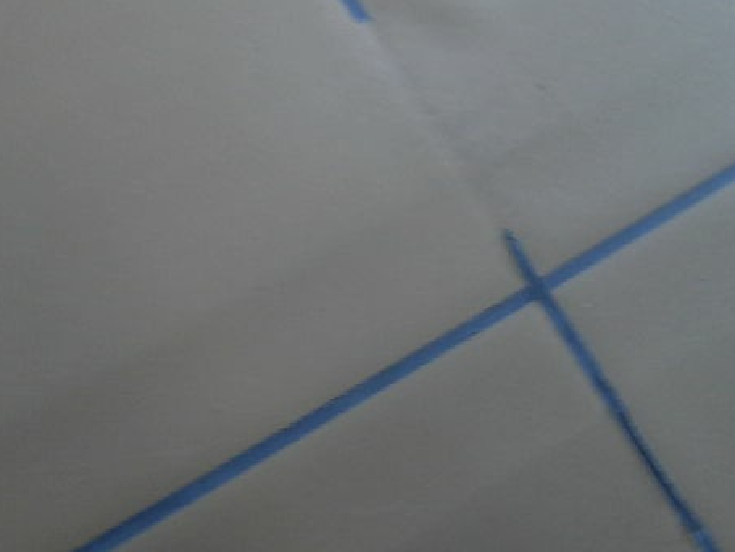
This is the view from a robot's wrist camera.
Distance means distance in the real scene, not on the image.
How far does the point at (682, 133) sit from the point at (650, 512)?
Roughly 23.2 cm.

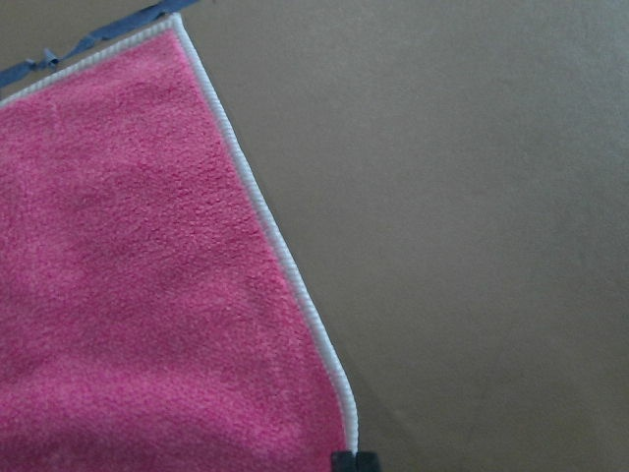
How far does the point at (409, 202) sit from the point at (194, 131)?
Roughly 10.5 cm.

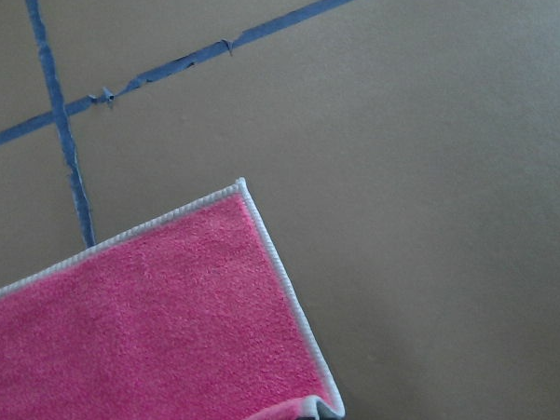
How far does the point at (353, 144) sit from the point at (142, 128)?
Roughly 14.1 cm.

